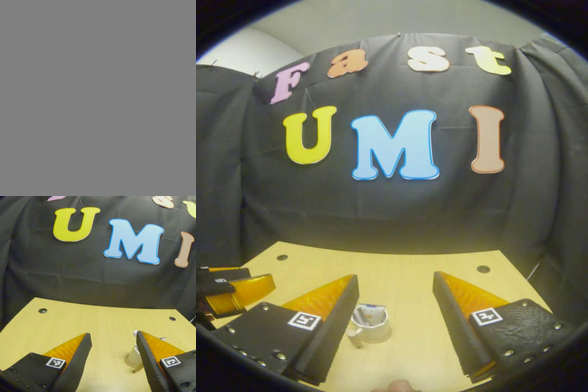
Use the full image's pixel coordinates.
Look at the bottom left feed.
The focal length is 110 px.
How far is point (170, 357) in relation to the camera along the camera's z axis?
0.200 feet

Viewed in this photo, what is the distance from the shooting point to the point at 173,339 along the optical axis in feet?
1.59

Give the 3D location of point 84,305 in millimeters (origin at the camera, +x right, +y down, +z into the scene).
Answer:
(-104, 94, 797)

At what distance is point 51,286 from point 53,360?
0.83 meters

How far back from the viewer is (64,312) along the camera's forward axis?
67.4 centimetres

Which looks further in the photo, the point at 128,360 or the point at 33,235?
the point at 33,235

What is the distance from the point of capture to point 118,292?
0.79 metres

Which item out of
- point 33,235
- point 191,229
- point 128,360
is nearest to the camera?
point 128,360

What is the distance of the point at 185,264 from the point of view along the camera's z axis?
1.941 feet

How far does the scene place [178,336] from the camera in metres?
0.50

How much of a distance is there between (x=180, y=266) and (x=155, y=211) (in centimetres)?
53.8

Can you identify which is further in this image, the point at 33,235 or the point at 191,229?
the point at 33,235

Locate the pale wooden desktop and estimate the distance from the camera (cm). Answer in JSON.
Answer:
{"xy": [84, 323], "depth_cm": 60.3}

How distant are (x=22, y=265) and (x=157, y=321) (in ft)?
4.01

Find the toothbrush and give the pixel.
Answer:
(135, 333)

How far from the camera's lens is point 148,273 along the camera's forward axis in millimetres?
715

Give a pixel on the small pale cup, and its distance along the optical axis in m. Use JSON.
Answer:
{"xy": [133, 357], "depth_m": 0.328}

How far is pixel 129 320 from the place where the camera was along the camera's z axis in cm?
67.1

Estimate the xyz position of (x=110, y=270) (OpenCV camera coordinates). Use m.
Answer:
(0.083, -0.187, 0.734)

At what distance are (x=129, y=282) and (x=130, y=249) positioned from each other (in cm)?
27.2
